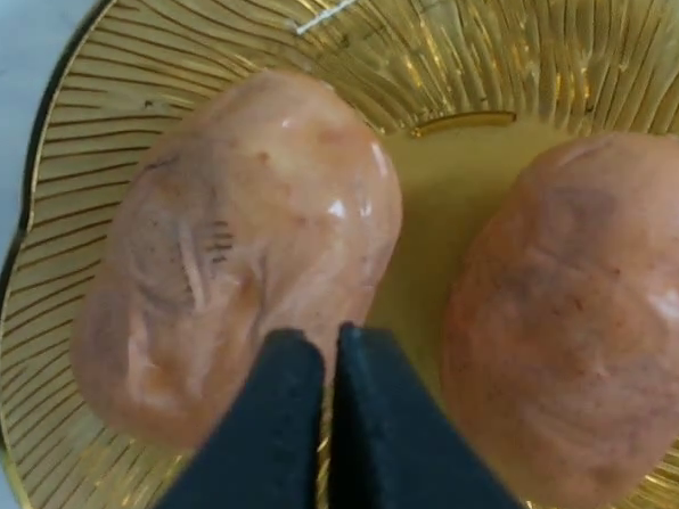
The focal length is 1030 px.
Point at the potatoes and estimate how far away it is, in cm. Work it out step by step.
Position in the image: (245, 252)
Edges: (162, 446), (320, 80)
Apparent size = sqrt((320 - 162)**2 + (446 - 80)**2) = 399 px
True size ~ 8.4 cm
Depth = focal length * true size / apparent size = 1030 * 8.4 / 399 = 21.7 cm
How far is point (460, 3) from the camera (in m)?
0.24
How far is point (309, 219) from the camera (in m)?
0.20
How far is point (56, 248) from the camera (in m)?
0.23
